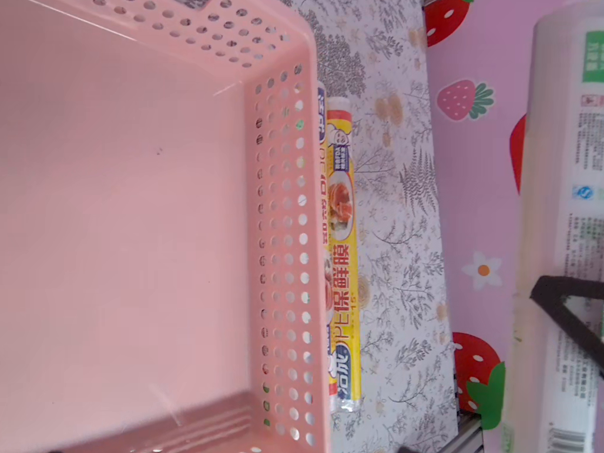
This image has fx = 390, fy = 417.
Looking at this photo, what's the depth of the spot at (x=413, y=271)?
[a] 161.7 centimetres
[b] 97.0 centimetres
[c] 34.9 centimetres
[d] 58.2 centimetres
d

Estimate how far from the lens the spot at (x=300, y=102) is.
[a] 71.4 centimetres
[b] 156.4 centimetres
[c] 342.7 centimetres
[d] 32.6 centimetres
d

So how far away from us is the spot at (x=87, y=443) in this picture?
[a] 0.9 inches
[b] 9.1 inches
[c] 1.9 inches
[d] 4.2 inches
b

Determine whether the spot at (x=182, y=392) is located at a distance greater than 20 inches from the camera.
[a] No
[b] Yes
a

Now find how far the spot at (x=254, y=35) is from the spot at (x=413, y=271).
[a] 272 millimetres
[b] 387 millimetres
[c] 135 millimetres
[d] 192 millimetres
b

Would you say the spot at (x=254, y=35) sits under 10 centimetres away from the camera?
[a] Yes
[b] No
b

